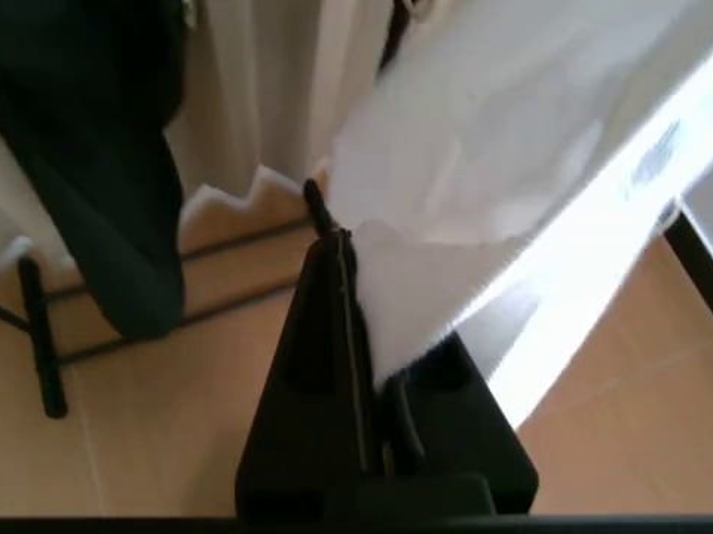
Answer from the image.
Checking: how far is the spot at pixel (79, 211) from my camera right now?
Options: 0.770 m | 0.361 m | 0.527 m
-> 0.361 m
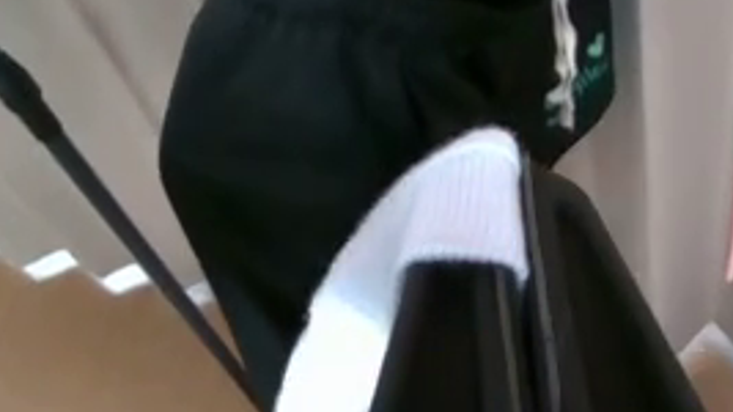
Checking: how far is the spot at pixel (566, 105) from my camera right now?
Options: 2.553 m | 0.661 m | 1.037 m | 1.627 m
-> 0.661 m
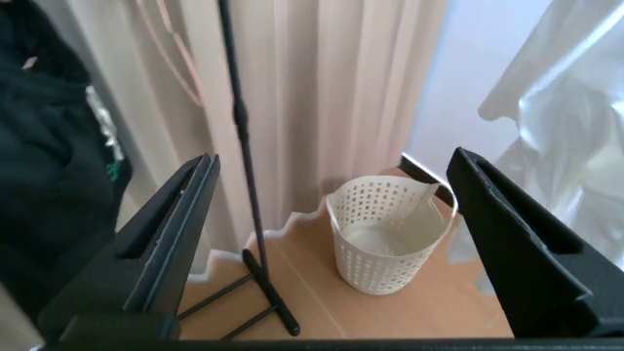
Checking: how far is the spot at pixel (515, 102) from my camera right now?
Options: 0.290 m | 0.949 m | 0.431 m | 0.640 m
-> 0.431 m
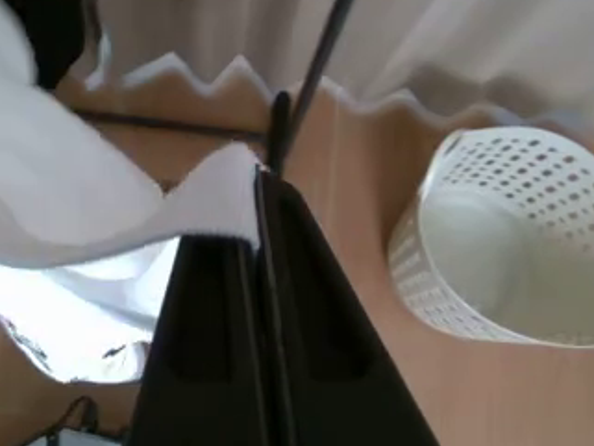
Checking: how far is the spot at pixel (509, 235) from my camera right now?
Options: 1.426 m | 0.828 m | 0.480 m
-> 1.426 m
